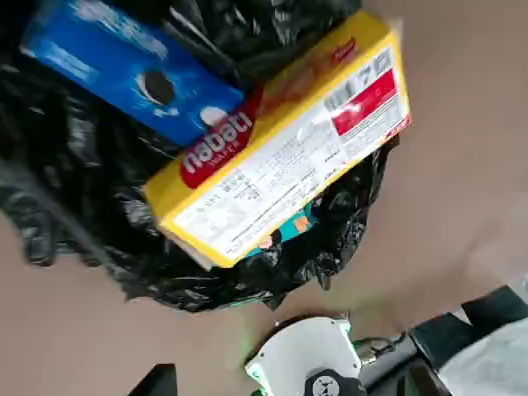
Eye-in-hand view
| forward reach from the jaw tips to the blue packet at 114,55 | 7.0 centimeters |
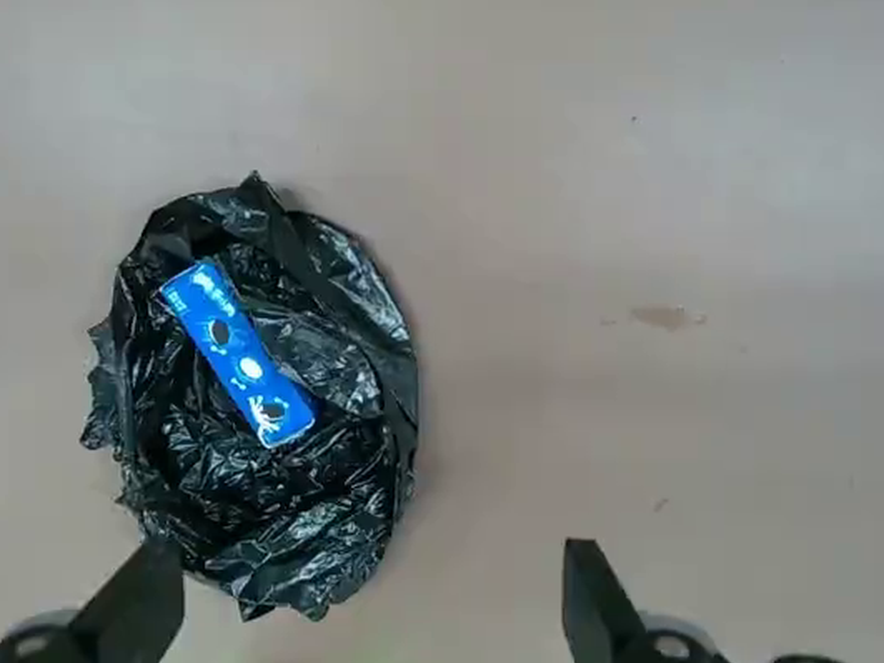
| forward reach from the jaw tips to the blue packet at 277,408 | 42.4 centimeters |
